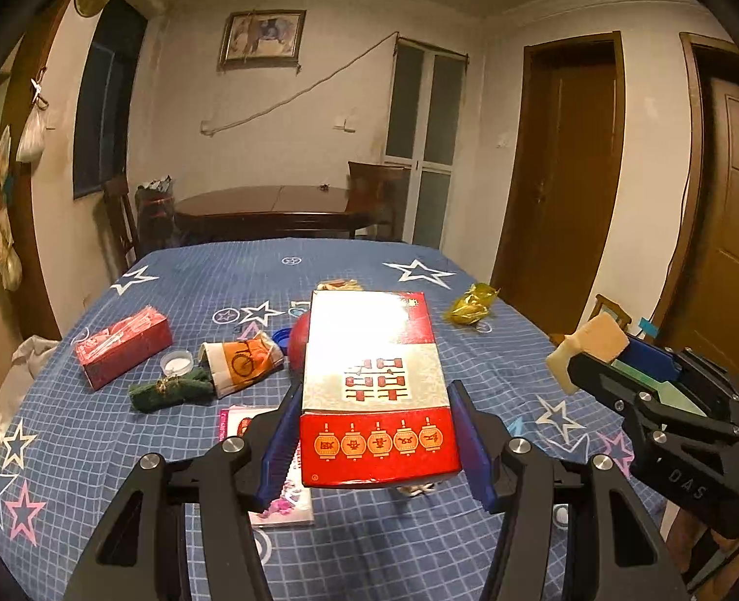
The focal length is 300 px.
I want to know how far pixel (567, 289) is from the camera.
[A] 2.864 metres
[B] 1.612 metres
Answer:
B
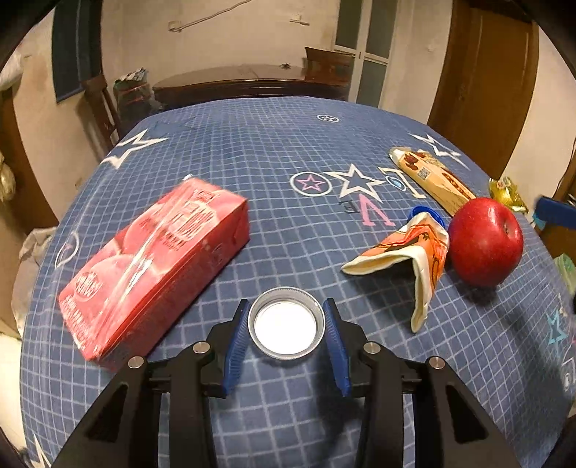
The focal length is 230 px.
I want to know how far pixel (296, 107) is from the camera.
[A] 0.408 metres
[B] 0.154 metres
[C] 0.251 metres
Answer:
A
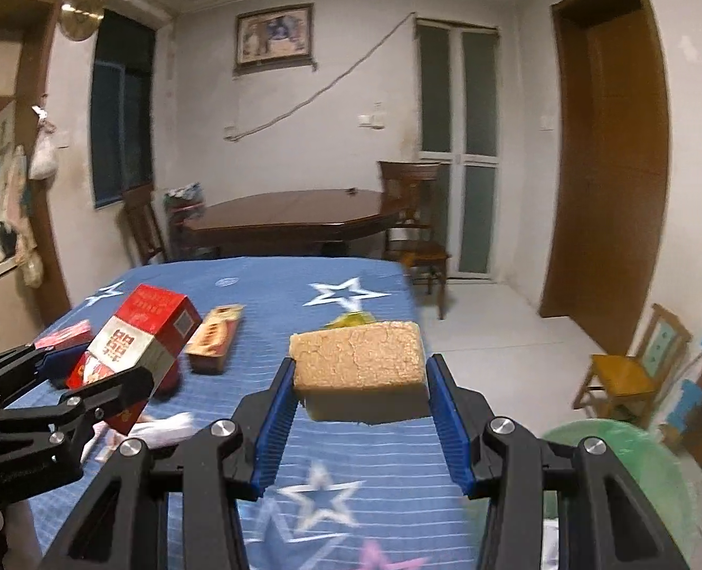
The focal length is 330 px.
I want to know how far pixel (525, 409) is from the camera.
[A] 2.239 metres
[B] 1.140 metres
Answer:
B
